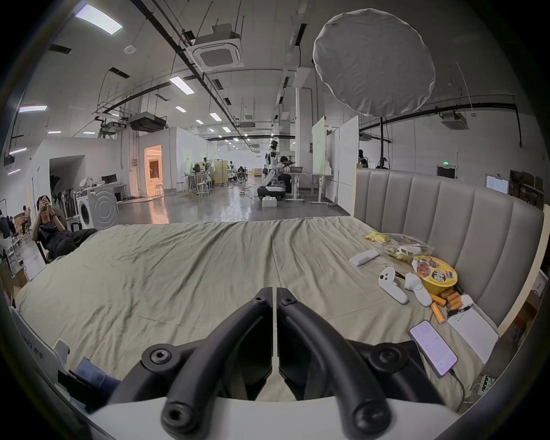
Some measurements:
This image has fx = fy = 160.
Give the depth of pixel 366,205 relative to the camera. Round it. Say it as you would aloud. Ninety-one centimetres.
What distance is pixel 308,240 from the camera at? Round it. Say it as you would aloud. Seventy-four centimetres.
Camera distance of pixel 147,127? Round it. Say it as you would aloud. Four hundred forty-eight centimetres.
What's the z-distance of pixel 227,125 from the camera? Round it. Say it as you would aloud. Six hundred fifty-three centimetres.
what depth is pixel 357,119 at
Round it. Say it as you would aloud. Two hundred six centimetres.
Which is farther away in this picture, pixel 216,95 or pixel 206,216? Pixel 216,95.
